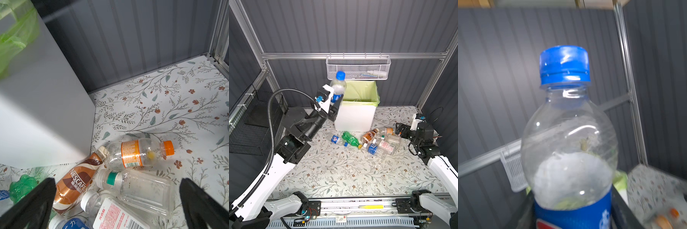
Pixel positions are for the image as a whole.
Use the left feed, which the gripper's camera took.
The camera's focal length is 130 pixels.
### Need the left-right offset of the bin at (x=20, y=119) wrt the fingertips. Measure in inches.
Left 6.0 inches

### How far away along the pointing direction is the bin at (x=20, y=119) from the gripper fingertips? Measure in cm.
11.9 centimetres

